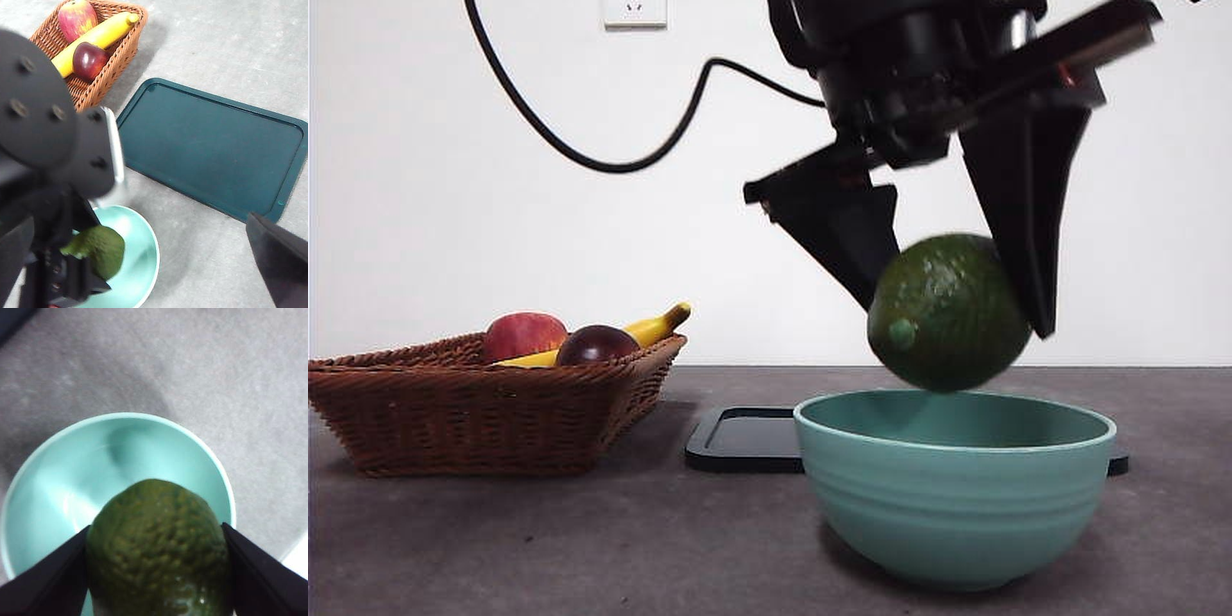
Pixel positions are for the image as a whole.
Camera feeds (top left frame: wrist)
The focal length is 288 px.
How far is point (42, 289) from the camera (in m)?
0.199
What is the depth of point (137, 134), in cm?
45.0
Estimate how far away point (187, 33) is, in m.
0.537
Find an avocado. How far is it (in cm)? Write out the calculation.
Position in the image: (99, 249)
Opposite edges: (77, 234), (122, 263)
Span in pixels = √((122 - 77)² + (263 - 234)²) = 54 px
Real span ≈ 4.7 cm
Distance = focal length × real span / span in pixels = 288 × 4.7 / 54 = 25.1 cm
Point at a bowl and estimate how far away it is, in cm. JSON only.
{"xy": [144, 257], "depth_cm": 34.0}
